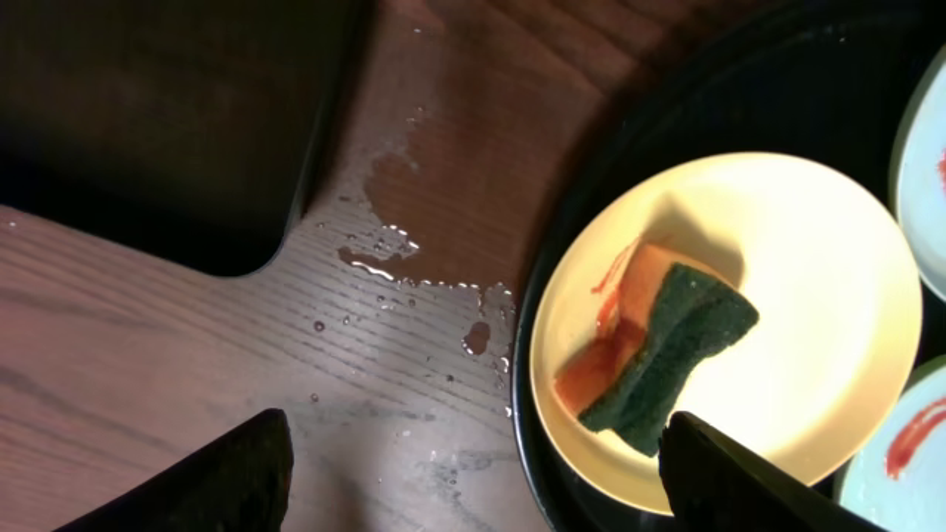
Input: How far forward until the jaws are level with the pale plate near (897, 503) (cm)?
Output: 11.1 centimetres
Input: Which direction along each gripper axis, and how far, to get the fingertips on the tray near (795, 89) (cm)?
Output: right by 14.2 centimetres, up by 5.0 centimetres and forward by 15.4 centimetres
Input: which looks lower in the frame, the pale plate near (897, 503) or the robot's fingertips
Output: the pale plate near (897, 503)
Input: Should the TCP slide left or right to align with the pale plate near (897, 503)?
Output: right
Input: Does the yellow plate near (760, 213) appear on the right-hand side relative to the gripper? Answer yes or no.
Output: yes
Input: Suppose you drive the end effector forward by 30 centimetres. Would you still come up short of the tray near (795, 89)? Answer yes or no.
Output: no
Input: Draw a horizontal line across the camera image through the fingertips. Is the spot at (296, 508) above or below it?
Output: below
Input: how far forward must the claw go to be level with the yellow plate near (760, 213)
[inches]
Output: 5.6 inches
